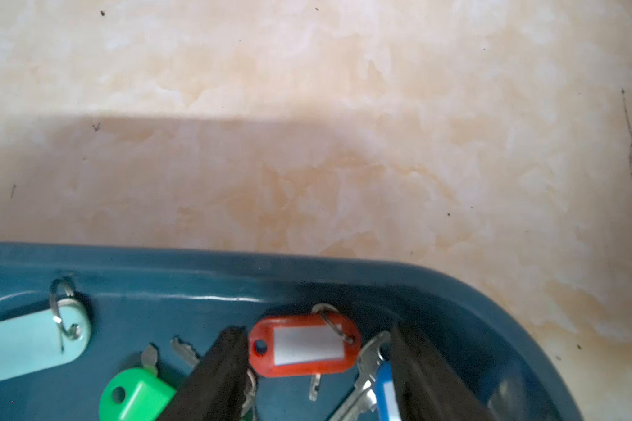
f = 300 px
If a card slides sideways across the lens and the pale teal tag at (30, 344) is still visible after the red tag at (303, 346) is hidden, which side did the card come from, right or left? Right.
Suppose a robot labels objects in order along a horizontal pass, and the red tag at (303, 346) gets a later label than the pale teal tag at (30, 344). Did it start at the left or right? Left.
